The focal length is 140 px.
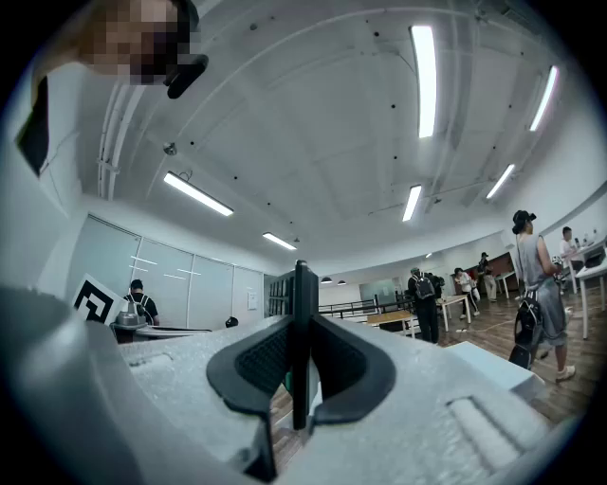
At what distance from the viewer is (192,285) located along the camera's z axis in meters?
2.373

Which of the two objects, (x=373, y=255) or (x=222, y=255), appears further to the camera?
(x=373, y=255)

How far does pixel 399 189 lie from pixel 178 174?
5.004 meters

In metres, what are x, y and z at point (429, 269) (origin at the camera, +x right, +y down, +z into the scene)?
(6.607, 1.397, 6.192)

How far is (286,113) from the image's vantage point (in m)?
1.635

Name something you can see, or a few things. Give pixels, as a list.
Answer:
- calculator [302, 314]

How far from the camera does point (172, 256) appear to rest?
2.174m

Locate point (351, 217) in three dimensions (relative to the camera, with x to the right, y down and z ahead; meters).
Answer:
(1.409, -0.799, 4.238)

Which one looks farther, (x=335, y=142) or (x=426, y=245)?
(x=426, y=245)

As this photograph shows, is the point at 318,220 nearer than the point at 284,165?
No

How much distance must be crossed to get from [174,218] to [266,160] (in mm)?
2242

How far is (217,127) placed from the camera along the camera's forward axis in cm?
164.0

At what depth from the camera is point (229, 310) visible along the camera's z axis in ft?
9.858

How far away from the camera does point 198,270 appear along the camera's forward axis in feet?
8.505

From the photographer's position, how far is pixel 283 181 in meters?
2.867

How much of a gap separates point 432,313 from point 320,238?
3.888 meters

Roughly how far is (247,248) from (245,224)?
2.296ft

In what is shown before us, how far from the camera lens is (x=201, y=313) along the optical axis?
7.817 feet
